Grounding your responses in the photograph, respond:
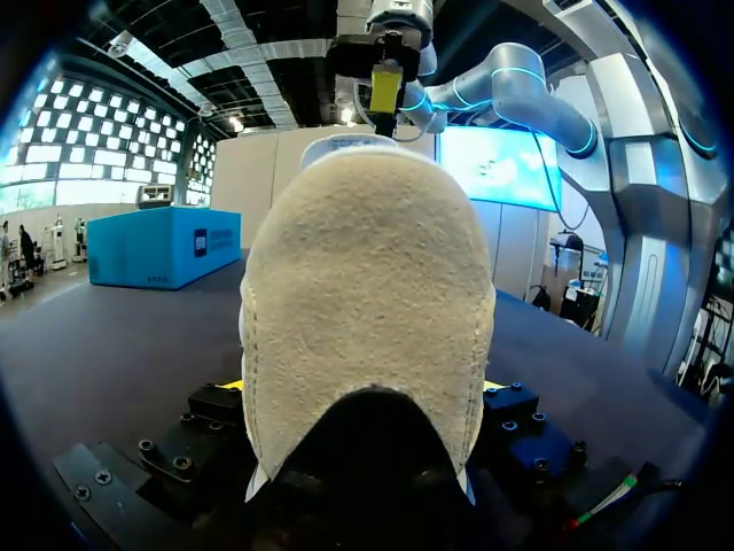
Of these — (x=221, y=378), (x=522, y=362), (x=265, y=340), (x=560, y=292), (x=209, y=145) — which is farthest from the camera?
(x=209, y=145)

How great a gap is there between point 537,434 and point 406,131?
7.813ft

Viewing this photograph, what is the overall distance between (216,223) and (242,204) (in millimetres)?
2158

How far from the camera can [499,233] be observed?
2.253 m

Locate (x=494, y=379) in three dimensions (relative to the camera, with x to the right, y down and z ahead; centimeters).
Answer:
(10.6, 8.0, 16.6)

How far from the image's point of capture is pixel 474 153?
1.645 m

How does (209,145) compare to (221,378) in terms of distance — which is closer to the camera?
(221,378)

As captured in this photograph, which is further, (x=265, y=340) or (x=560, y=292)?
(x=560, y=292)

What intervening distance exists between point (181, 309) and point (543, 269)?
3.198m

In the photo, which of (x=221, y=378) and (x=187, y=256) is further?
(x=187, y=256)

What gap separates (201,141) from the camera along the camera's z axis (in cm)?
477.5

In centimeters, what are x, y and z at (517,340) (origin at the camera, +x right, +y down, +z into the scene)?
(17.9, 6.9, 23.8)

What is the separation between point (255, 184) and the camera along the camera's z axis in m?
2.221

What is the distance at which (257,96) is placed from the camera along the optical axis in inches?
159.32

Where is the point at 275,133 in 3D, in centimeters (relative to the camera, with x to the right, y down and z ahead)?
(-94.3, -155.6, 209.7)

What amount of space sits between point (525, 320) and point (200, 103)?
277.06 inches

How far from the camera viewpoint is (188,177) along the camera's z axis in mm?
4729

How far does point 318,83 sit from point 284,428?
5.995 meters

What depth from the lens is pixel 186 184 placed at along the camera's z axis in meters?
4.723

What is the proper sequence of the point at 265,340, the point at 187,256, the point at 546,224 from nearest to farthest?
1. the point at 265,340
2. the point at 187,256
3. the point at 546,224

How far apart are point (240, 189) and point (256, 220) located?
16.29 inches

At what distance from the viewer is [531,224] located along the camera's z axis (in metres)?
2.168

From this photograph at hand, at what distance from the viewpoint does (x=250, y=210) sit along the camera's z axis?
228.5 centimetres
